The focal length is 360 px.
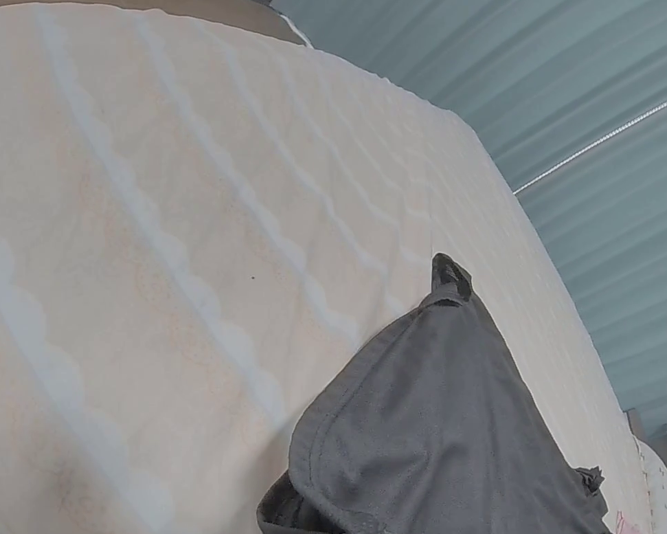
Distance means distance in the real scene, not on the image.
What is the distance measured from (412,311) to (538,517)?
10.41 inches

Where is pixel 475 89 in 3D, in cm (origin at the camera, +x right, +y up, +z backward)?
(61.9, 83.8, -153.4)

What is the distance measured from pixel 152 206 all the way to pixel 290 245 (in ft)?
0.301

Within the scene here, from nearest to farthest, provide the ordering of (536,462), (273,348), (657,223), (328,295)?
1. (273,348)
2. (328,295)
3. (536,462)
4. (657,223)

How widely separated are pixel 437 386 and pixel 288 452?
13.7 centimetres

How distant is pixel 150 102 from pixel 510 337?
0.480m

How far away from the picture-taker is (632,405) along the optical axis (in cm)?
144.3

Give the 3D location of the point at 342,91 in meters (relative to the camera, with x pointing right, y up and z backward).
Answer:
(0.009, 0.237, -0.476)

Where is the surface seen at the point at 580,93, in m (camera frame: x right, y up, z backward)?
(1.007, 0.798, -1.292)

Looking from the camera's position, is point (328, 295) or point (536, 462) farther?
point (536, 462)

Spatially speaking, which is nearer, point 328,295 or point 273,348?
point 273,348

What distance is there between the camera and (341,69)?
1.717 feet

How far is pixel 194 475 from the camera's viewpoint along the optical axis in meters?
0.126

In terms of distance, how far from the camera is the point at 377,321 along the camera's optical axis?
264 mm

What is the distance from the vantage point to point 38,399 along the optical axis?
0.106 metres

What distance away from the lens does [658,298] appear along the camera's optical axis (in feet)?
4.174

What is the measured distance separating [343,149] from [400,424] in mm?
292

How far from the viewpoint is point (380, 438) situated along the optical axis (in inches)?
7.28

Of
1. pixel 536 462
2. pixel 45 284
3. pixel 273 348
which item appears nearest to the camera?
pixel 45 284

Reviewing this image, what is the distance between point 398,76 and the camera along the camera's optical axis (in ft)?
5.639

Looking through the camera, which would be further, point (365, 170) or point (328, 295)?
point (365, 170)

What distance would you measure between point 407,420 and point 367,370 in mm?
42

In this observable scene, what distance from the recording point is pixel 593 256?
4.605 ft
